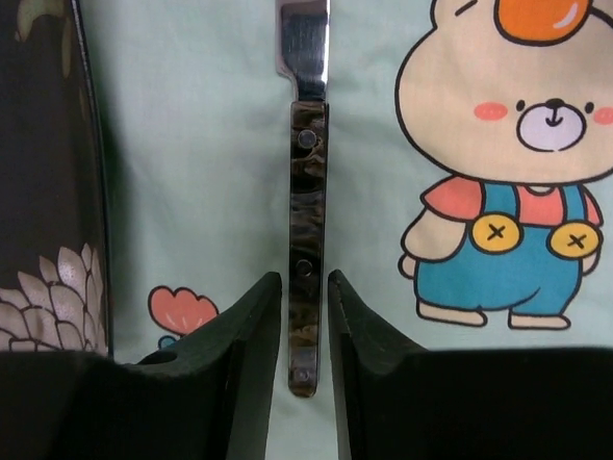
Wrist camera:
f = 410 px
Give the depth of the spot at pixel <212, 227> relative to the camera. Reply in plain English.
=> The distance between the lens and the spot at pixel <212, 227> is 15.9 centimeters.
Does the spot at pixel <67, 284> or the spot at pixel <592, 312> sit farther from the camera? Reply in plain English.
=> Measured from the camera, the farther of the spot at pixel <67, 284> and the spot at pixel <592, 312> is the spot at pixel <67, 284>.
How far is it from the spot at pixel <262, 122> over to the spot at pixel <489, 144>? Reply in plain English.
=> The actual distance between the spot at pixel <262, 122> and the spot at pixel <489, 144> is close to 7.6 centimeters.
distance from camera to the spot at pixel <489, 144>? Reply in plain English.
=> By my estimate, the spot at pixel <489, 144> is 13.0 centimeters from the camera.
Looking at this photo, would you say the spot at pixel <262, 122> is nearer to the camera than the spot at pixel <362, 333>?
=> no
